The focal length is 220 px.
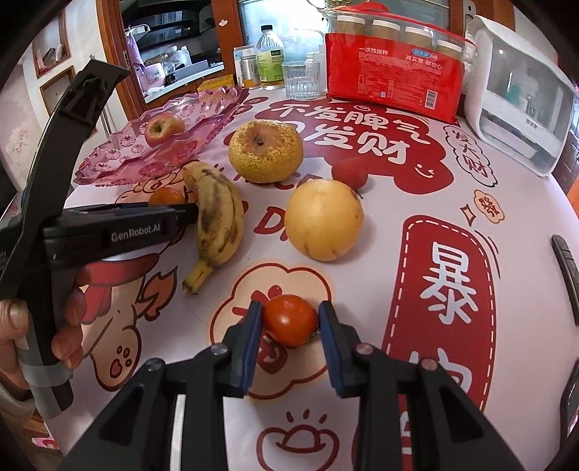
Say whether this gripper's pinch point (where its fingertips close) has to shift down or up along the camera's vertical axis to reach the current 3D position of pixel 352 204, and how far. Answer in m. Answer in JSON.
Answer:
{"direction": "up", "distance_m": 0.063}

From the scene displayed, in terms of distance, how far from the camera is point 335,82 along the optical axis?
0.348m

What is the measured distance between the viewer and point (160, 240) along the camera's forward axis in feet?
0.347

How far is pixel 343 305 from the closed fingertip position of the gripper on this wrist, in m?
0.033

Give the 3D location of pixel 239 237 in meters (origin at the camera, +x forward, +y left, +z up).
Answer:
(0.156, 0.037, 0.008)

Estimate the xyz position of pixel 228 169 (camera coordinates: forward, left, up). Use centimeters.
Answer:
(23.7, 7.1, 9.2)

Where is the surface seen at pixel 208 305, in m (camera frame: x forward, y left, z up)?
(0.141, 0.056, -0.038)

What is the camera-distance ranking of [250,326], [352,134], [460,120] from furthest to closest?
[460,120], [352,134], [250,326]

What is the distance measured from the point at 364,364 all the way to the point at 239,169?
0.596ft

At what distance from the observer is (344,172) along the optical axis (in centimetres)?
17.9

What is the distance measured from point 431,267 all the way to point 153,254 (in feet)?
0.762

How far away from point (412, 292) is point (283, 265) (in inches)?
3.68

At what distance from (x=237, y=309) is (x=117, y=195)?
272 mm

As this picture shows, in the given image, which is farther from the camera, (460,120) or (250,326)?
(460,120)

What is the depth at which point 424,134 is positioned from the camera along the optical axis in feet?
0.907

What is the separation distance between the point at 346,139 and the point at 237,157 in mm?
159

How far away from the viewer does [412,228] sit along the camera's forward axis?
165 mm

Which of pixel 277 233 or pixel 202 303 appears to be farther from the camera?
pixel 277 233

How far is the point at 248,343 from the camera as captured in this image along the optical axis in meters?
0.080

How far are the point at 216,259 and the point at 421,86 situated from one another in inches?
17.95

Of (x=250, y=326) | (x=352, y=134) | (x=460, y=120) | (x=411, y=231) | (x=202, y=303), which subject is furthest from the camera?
(x=460, y=120)

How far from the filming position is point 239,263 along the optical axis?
0.522ft

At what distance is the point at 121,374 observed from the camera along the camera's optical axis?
0.108m

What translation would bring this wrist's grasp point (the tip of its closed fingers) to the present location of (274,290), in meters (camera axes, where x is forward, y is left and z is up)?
(0.016, 0.012, 0.010)

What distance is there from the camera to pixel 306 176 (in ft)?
0.702

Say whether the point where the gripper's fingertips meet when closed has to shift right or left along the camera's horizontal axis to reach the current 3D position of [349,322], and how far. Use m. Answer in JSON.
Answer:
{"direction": "right", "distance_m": 0.035}

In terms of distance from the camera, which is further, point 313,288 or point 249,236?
point 249,236
